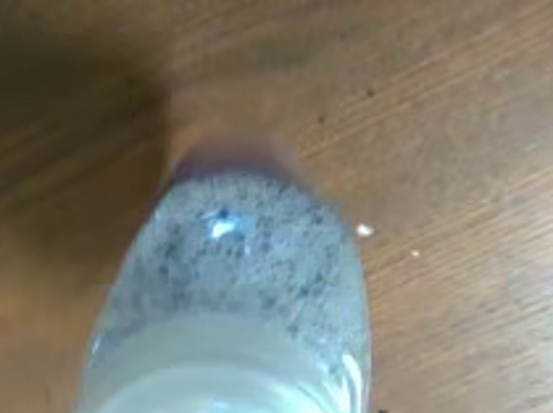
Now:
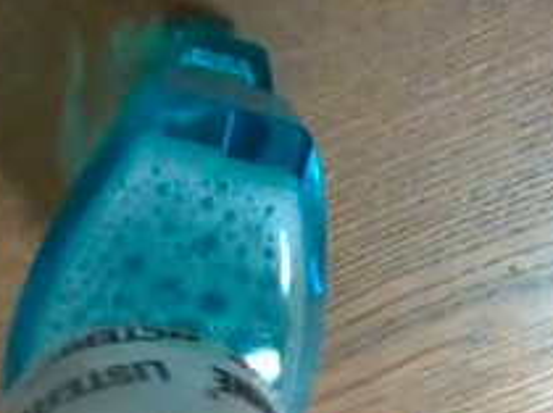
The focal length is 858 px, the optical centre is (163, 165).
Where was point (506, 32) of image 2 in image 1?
out of view
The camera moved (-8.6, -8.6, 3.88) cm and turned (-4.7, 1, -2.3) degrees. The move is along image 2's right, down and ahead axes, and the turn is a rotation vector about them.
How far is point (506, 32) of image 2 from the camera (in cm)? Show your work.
Same point in image 1: out of view, so can't triangulate
Depth by eye ≈ 22.1 cm
